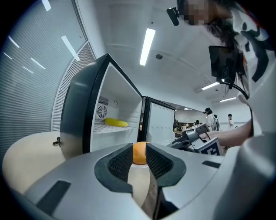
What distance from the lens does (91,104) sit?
0.14 m

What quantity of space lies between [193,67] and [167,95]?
1.95 meters

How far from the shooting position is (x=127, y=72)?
295.8 cm

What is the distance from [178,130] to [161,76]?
284.3 centimetres

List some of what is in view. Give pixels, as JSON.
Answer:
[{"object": "orange", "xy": [140, 153]}]

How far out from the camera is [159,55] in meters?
1.52

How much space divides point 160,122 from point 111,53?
127.80 inches

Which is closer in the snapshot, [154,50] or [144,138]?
[144,138]

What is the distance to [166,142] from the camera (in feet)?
1.81

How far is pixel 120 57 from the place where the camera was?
239.8cm

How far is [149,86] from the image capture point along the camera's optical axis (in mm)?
3109

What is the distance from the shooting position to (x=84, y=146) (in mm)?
124

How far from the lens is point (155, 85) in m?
3.16

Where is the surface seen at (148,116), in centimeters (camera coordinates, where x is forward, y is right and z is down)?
(49.4, 7.8, 5.0)

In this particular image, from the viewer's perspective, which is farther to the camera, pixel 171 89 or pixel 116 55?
pixel 171 89

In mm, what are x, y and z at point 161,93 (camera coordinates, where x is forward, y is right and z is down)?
(3195, 1209, -846)

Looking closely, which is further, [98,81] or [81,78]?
[81,78]

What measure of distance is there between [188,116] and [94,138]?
227.37 inches
